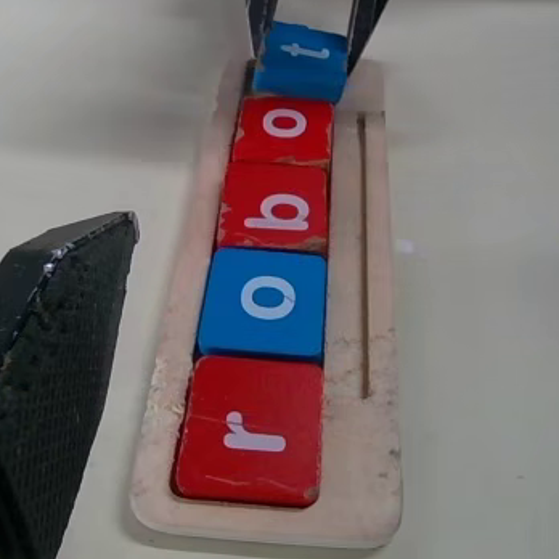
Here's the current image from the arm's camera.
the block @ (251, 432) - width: 3 centimeters.
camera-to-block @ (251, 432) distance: 14 centimeters.
